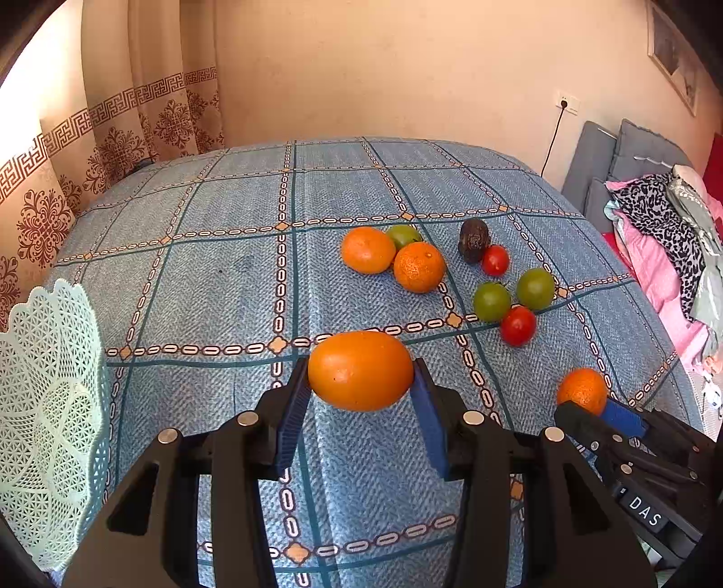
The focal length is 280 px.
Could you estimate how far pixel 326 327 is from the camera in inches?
7.34

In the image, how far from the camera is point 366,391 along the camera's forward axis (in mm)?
103

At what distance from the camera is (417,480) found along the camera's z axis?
126 millimetres

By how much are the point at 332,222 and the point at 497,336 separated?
181 mm

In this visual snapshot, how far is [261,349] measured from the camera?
17.3cm

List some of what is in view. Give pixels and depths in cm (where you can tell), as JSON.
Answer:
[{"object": "pale green lattice basket", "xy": [50, 407]}, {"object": "small red tomato", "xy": [495, 260], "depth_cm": 21.7}, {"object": "small green tomato", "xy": [403, 235], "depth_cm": 22.4}, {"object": "desk", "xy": [217, 290], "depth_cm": 20.2}]

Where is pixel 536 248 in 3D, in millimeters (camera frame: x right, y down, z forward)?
(192, -52, 253)

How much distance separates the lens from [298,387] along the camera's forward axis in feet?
0.327

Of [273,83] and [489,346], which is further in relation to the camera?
[273,83]

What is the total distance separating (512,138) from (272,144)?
1.134 m

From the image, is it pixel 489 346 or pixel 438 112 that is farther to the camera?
pixel 438 112

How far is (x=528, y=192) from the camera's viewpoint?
33.7cm

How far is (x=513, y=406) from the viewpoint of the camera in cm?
15.3

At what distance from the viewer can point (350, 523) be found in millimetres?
108

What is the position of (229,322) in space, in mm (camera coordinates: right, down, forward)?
(-93, 19, 185)

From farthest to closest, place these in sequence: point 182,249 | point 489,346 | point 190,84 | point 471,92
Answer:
point 471,92, point 190,84, point 182,249, point 489,346

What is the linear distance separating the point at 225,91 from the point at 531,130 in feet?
4.387

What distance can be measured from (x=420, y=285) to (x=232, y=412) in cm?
15.3
